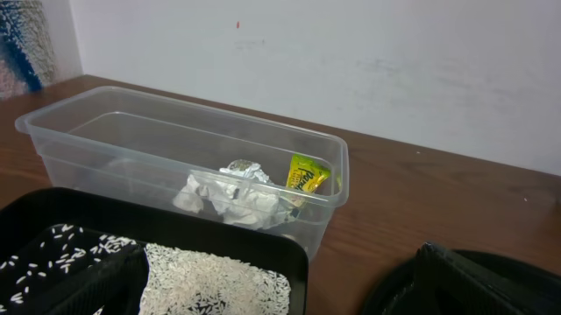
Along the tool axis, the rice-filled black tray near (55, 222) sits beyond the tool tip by 15.6 cm.
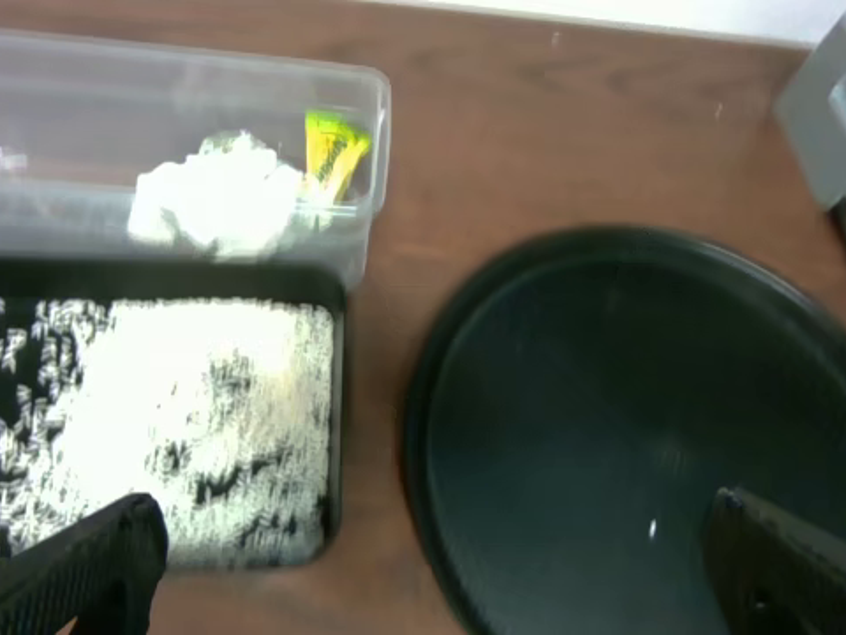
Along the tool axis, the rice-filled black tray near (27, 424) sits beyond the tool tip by 20.2 cm.
